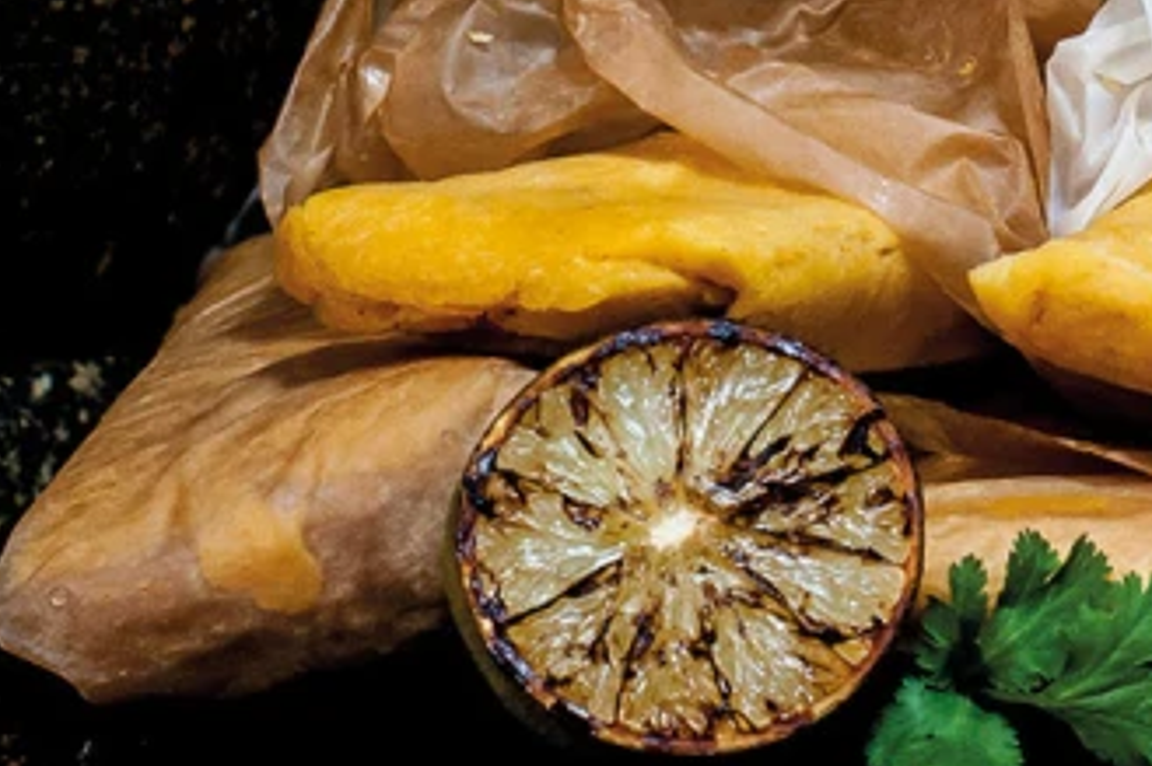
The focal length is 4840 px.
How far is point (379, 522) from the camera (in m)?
0.604
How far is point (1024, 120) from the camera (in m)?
0.666
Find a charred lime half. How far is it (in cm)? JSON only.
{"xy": [688, 540], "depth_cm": 59.1}
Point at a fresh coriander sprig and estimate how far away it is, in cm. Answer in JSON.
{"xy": [1055, 673], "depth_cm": 59.1}
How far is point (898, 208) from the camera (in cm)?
64.1
